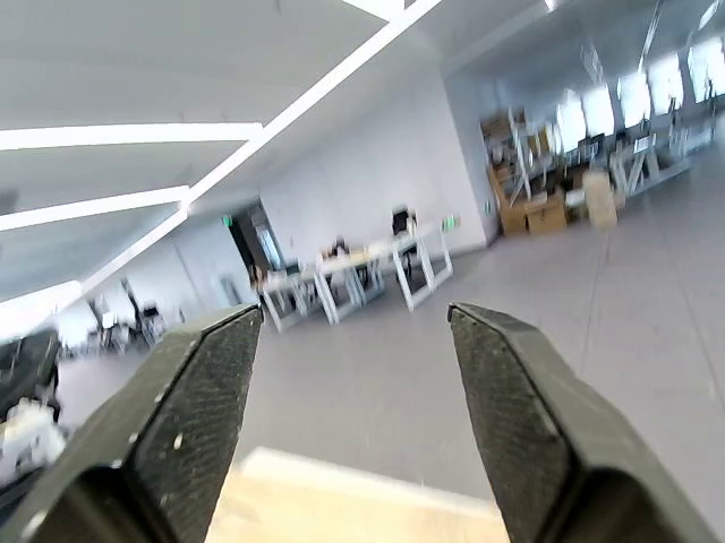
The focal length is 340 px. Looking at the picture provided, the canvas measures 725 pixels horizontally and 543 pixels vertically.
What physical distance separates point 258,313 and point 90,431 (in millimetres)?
52

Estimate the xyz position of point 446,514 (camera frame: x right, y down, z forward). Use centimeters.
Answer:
(10.7, 27.0, 42.1)

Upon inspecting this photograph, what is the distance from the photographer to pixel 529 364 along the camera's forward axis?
6.3cm

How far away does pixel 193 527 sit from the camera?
2.46 inches

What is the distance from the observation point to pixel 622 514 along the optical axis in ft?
0.149

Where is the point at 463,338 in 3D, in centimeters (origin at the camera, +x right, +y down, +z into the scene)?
(2.8, 1.2, 9.1)

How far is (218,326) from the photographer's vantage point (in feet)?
0.252

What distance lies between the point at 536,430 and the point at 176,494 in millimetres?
61

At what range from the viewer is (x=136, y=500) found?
5.1 cm

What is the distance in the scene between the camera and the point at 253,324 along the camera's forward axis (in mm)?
97

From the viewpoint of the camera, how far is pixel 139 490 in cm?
5.1

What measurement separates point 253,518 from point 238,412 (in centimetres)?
56.9

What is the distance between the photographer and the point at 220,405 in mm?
74

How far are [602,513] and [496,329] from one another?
3.5cm

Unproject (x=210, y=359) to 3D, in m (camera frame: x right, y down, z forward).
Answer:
(-0.031, 0.014, 0.071)

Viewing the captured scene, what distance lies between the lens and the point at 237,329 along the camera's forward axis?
8.5 cm

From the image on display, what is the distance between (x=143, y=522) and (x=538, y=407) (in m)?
0.065
